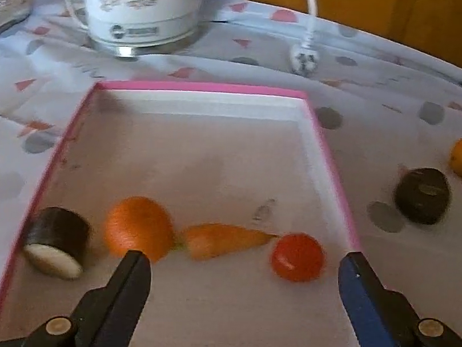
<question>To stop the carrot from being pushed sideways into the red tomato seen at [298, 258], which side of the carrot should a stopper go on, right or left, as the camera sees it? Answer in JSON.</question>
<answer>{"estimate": "right"}</answer>
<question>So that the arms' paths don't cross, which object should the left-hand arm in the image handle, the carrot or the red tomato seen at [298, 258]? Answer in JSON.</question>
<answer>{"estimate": "the carrot"}</answer>
